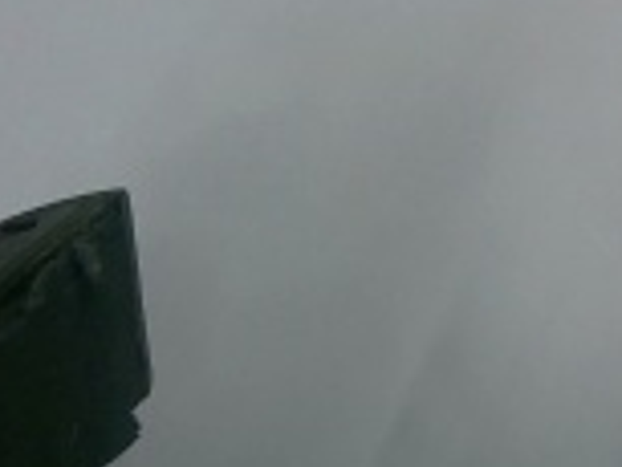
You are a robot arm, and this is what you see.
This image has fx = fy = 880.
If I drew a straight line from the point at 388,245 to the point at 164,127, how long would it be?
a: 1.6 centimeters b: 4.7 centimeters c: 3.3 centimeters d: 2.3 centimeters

b: 4.7 centimeters

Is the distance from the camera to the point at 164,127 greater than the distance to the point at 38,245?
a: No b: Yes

b: Yes

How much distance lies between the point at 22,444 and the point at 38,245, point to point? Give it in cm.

1.7 centimeters

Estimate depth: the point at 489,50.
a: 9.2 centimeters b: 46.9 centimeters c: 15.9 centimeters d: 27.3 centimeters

c: 15.9 centimeters

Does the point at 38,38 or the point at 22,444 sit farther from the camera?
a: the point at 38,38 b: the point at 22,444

a: the point at 38,38

